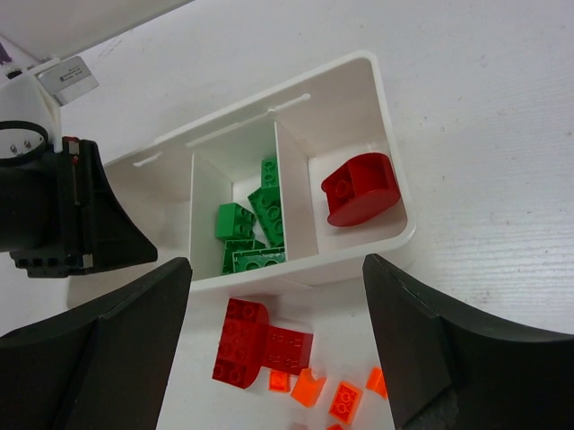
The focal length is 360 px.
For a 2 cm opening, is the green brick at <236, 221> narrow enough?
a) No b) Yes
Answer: a) No
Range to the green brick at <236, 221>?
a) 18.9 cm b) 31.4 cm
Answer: b) 31.4 cm
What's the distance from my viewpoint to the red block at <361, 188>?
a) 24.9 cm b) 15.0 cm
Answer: a) 24.9 cm
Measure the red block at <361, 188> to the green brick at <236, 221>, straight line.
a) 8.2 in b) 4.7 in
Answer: b) 4.7 in
